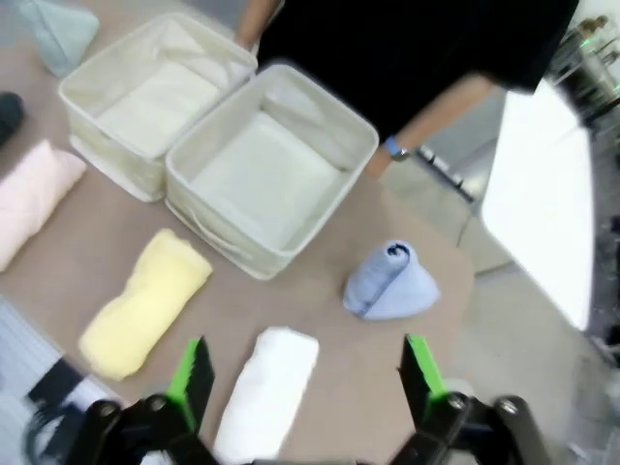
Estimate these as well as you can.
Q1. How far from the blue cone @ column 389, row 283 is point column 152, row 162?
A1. 36.8 cm

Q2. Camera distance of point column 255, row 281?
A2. 55.3 cm

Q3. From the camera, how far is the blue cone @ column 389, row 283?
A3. 49.2 cm

